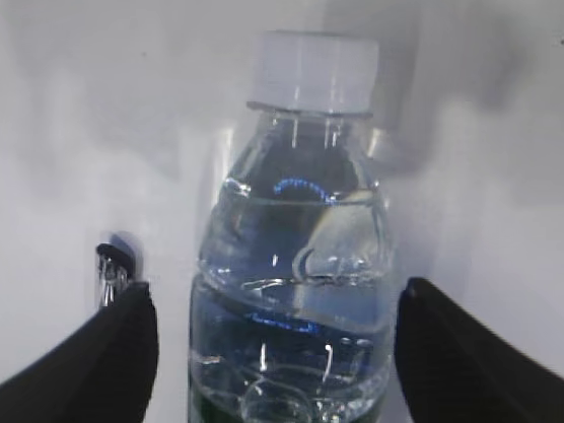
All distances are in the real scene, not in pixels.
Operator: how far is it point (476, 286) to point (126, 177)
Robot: I get 12.6 centimetres.
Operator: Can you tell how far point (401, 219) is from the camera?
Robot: Looks like 16.6 centimetres.
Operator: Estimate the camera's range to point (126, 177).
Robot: It's roughly 17.5 centimetres from the lens.
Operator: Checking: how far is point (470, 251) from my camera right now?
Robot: Around 16.6 centimetres.
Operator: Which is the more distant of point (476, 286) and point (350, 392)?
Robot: Looks like point (476, 286).
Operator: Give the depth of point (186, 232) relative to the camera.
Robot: That's 17.9 centimetres.
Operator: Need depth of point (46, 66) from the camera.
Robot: 16.5 centimetres, roughly.
